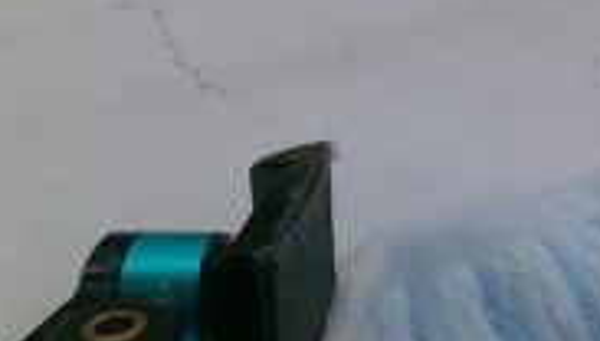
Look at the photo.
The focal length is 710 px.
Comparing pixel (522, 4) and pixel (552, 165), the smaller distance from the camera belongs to pixel (552, 165).
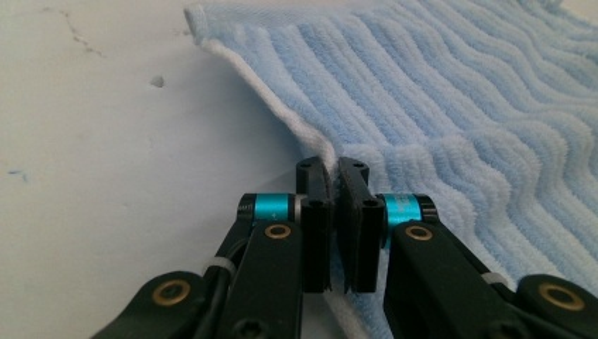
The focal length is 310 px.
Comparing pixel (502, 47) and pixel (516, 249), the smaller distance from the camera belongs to pixel (516, 249).
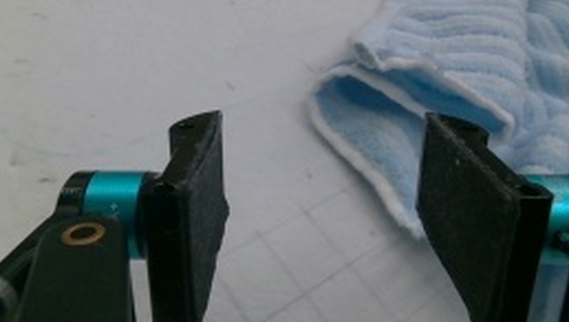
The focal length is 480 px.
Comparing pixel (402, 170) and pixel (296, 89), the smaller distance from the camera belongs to pixel (402, 170).
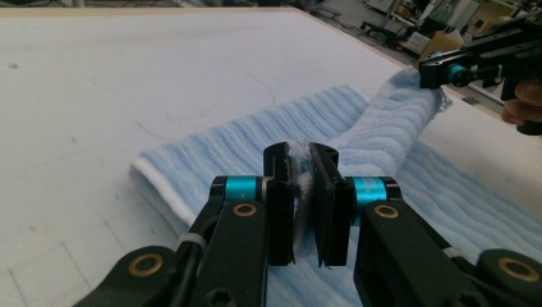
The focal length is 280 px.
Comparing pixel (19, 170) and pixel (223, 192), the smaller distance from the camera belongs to pixel (223, 192).
